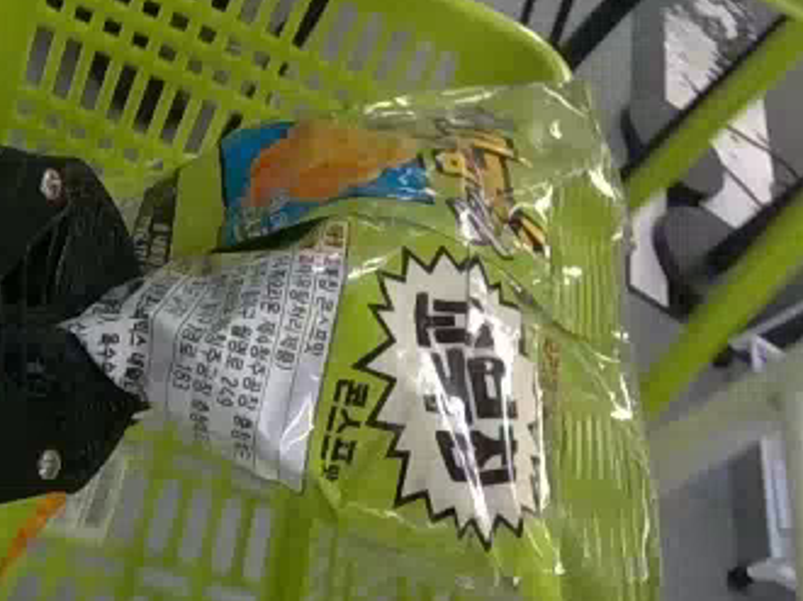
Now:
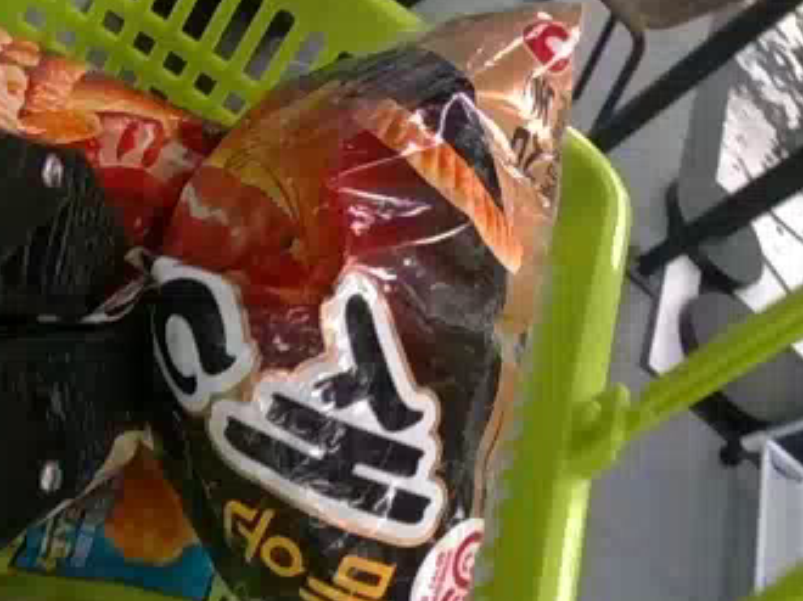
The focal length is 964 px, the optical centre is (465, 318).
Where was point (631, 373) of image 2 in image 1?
[619, 299]
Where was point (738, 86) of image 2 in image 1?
[672, 5]
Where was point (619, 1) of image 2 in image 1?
out of view
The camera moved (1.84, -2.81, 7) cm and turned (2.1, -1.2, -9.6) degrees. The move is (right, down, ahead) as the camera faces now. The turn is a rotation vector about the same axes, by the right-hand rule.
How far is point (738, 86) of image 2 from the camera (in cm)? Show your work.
In image 1: (672, 5)
Lens distortion: small
With the camera's turn undone = (672, 5) rotated by (-2.1, 1.2, 9.6) degrees = (737, 82)
Shift in y = 82 - 86 = -4 px, too small to triangulate
Estimated depth: about 267.5 cm
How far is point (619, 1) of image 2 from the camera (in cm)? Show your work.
In image 1: out of view, so can't triangulate
Estimated depth: about 149.2 cm
